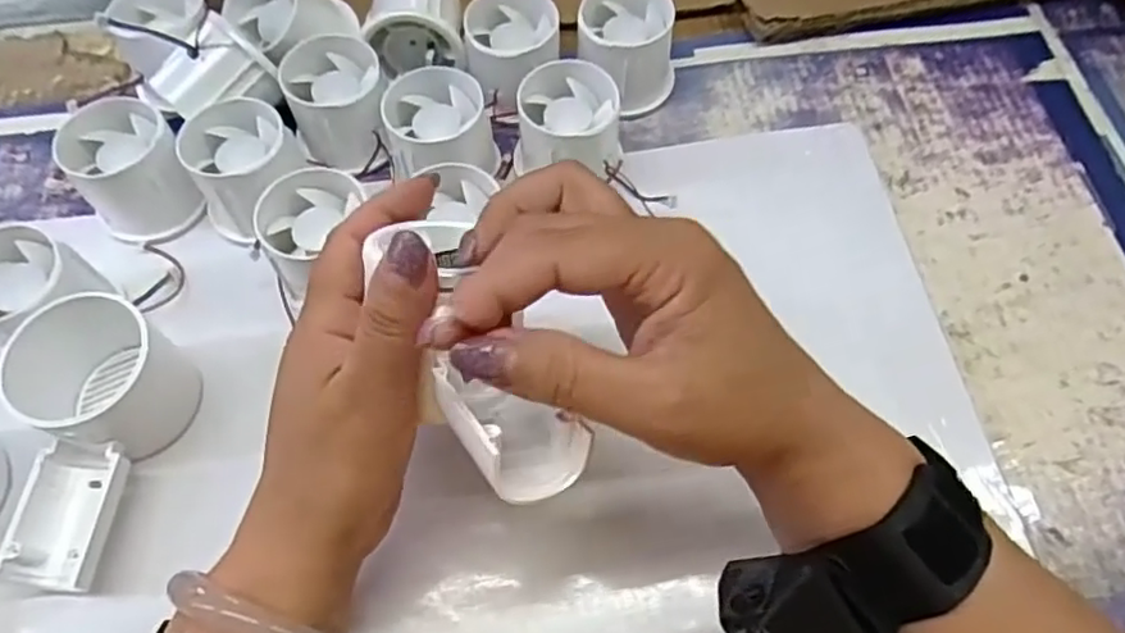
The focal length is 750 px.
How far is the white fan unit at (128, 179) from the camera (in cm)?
38.3
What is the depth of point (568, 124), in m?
0.37
